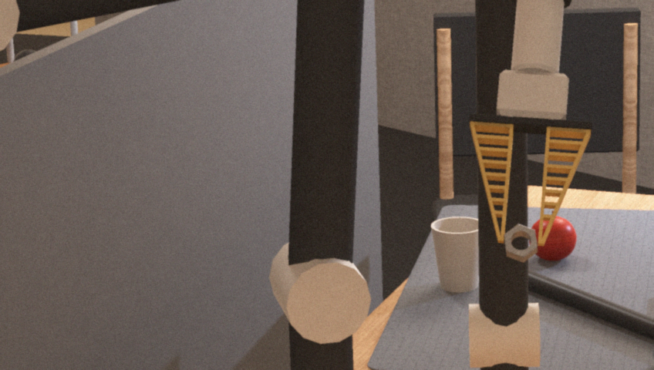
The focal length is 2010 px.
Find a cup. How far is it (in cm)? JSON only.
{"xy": [456, 253], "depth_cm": 258.2}
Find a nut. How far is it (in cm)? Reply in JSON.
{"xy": [522, 253], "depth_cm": 165.1}
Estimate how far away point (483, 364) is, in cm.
218.5
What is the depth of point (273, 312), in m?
2.80
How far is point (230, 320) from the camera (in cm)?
266.0
